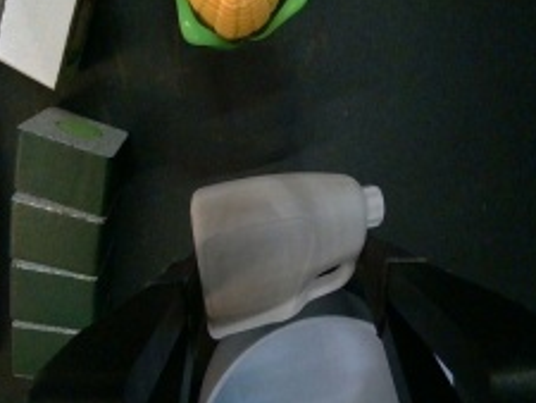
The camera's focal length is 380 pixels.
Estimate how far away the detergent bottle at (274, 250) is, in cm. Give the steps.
True span ≈ 5.8 cm
Edges: (199, 263), (366, 235)
Span in pixels = sqrt((366 - 199)^2 + (263 - 235)^2) = 169 px
Depth = focal length * true span / span in pixels = 380 * 5.8 / 169 = 13.0 cm
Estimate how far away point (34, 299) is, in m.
0.17
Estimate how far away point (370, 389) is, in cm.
22.5
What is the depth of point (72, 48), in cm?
15.0
